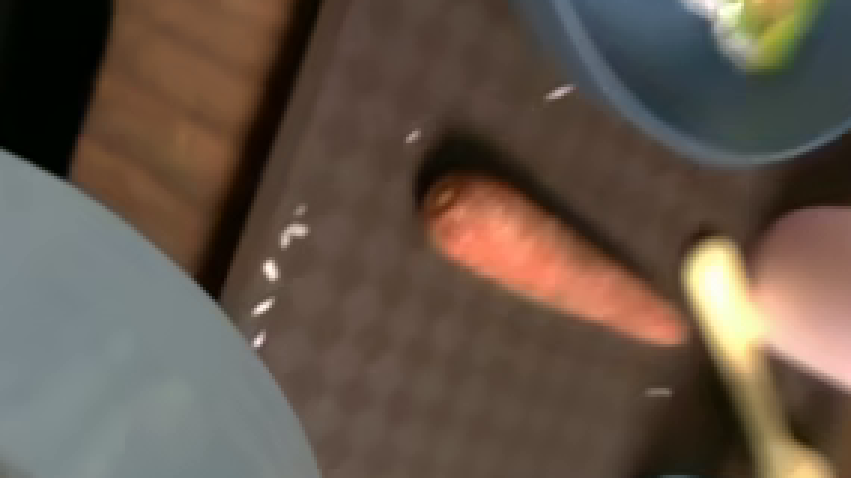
Question: Quick one: in the image, is the yellow spoon at [798, 473] right of the orange carrot at [500, 234] or left of it?
Answer: right

Question: Starting at the yellow spoon at [798, 473] in the picture, would you move down or up to reach the orange carrot at [500, 234]?
Answer: up

Question: Can you confirm whether the orange carrot at [500, 234] is narrower than 4.4 centimeters?
Answer: yes

Question: Would a robot that picked up the yellow spoon at [798, 473] and carried it to the orange carrot at [500, 234] need to move it farther from the camera or closer to the camera?
Answer: closer

